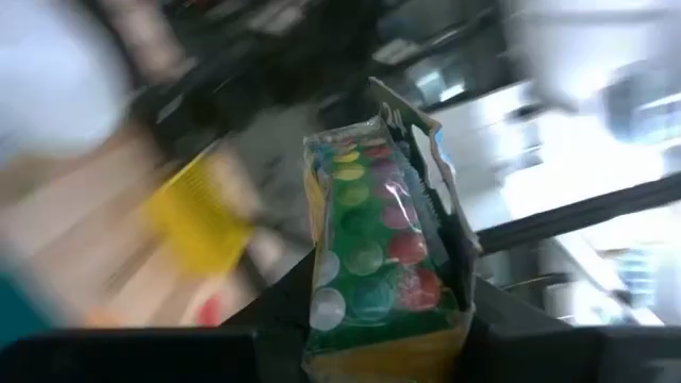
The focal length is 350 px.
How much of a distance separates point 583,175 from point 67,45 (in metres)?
4.285

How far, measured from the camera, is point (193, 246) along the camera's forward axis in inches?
18.73

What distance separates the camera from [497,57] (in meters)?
3.855

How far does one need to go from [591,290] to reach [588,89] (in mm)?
1826

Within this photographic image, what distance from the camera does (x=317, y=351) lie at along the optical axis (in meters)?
0.060

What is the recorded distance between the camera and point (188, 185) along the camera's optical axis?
0.515 m

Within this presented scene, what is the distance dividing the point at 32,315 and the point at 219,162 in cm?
42.6

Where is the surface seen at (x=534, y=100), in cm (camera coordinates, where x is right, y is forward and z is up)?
(211.0, 375.8, 103.7)

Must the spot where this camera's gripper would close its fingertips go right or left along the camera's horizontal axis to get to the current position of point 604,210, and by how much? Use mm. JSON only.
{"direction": "right", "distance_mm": 399}

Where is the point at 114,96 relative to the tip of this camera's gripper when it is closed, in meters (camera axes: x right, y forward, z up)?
(-0.158, 0.111, 0.083)

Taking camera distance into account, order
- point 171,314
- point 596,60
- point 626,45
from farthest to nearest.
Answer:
1. point 596,60
2. point 626,45
3. point 171,314

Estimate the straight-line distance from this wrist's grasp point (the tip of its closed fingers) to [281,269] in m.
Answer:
0.668

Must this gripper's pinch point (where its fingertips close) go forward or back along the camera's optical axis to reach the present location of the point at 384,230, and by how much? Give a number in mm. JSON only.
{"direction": "back", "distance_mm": 35}

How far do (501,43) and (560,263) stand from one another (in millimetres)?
2448

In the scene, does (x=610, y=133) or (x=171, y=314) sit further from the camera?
(x=610, y=133)

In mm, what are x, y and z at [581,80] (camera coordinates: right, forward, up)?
(2262, 3227, 1084)

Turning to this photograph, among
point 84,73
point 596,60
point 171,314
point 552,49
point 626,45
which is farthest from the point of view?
point 552,49

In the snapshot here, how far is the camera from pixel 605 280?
9.058ft

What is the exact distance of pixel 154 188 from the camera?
47.6 centimetres

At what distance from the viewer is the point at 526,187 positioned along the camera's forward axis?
3785mm

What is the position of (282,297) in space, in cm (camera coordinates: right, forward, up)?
(-1.2, 6.8, -2.0)

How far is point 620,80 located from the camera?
2.505m

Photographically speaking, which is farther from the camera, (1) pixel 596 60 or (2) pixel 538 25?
(2) pixel 538 25

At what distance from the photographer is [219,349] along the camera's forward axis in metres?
0.035

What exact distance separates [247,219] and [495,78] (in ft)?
13.193

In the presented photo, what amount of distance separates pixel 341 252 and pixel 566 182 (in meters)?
4.236

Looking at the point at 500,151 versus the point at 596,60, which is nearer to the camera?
the point at 596,60
